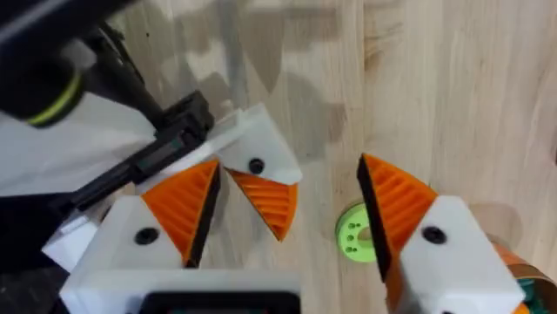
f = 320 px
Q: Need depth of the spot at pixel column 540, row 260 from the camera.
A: In camera coordinates, the spot at pixel column 540, row 260 has a depth of 52.2 cm.
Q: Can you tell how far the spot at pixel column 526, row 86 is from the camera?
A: In this image, the depth of the spot at pixel column 526, row 86 is roughly 40.8 cm.
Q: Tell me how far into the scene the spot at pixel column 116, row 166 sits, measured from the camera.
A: The spot at pixel column 116, row 166 lies at roughly 18.0 cm from the camera.
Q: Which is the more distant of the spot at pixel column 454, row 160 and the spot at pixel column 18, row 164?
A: Measured from the camera, the farther of the spot at pixel column 454, row 160 and the spot at pixel column 18, row 164 is the spot at pixel column 454, row 160.
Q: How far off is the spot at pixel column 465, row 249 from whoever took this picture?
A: Measured from the camera, the spot at pixel column 465, row 249 is 10.9 cm away.
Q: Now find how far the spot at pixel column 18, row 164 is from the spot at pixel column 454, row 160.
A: The spot at pixel column 454, row 160 and the spot at pixel column 18, row 164 sit about 45.8 cm from each other.
